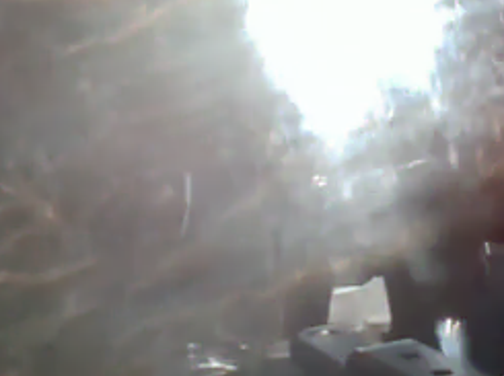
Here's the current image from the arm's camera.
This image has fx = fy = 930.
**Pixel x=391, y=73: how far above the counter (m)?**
about 0.000 metres

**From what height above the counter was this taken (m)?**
about 0.310 metres

